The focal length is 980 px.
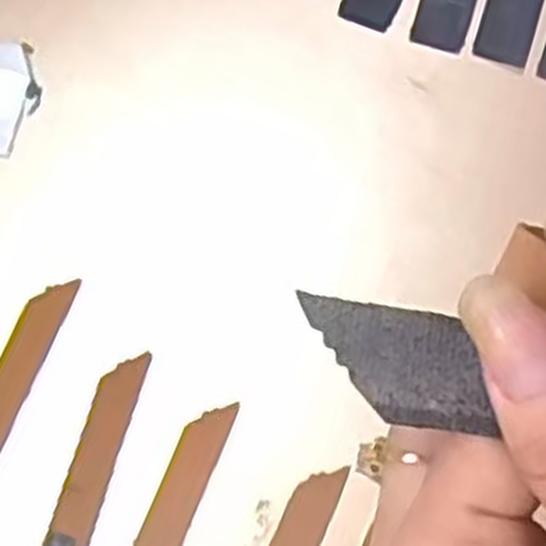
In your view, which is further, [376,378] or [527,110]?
[527,110]

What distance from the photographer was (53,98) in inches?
16.43

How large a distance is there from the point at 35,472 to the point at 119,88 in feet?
0.522

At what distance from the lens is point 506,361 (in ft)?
0.505

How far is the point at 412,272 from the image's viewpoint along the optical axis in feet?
1.255

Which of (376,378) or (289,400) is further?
(289,400)

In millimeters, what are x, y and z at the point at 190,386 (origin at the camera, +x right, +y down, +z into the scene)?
(-32, 43, 384)

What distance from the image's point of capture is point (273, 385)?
1.252 ft

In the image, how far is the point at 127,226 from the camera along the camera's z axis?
400mm

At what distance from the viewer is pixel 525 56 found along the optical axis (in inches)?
15.63

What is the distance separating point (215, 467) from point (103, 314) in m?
0.074

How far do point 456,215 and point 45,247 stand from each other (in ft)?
0.544

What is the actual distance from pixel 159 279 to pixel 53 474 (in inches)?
3.28

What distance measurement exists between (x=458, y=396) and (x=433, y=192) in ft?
0.756

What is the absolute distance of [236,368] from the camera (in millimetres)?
385

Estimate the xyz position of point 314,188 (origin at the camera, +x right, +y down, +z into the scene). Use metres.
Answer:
(0.017, -0.034, 0.393)

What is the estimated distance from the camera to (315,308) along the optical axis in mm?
173

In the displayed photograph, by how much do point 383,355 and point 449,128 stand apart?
0.788ft

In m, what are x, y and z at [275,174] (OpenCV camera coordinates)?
(0.001, -0.040, 0.396)

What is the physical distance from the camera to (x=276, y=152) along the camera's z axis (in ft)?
1.306

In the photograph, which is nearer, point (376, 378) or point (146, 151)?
point (376, 378)
